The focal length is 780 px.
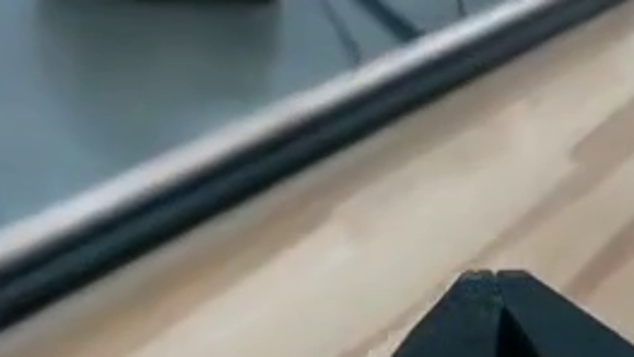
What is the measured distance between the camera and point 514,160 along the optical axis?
1.456 feet

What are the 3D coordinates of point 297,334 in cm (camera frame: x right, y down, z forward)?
(-0.7, 7.0, 35.7)

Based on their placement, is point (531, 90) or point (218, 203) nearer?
point (218, 203)

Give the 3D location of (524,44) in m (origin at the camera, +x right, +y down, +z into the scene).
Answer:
(0.138, -0.089, 0.503)

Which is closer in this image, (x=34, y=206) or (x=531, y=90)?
(x=531, y=90)

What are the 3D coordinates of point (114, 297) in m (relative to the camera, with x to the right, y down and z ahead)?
(-0.086, 0.052, 0.357)

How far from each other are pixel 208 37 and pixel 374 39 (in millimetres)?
407

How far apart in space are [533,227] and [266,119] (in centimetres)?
15.5

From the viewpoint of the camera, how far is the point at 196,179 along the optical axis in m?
0.39

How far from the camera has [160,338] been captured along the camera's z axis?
1.141ft

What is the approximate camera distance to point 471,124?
457mm

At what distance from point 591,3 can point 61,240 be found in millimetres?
391

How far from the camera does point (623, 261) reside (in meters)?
0.41

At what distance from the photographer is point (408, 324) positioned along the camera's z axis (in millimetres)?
366

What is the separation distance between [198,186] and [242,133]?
0.04 metres

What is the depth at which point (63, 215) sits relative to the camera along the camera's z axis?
1.197 feet

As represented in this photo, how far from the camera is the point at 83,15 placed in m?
1.87

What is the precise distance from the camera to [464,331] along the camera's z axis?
82mm

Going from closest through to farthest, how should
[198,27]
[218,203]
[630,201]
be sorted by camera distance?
[218,203] < [630,201] < [198,27]

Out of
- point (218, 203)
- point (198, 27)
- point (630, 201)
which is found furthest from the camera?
point (198, 27)

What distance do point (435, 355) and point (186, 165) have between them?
1.055ft

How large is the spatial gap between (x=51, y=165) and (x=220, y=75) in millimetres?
420
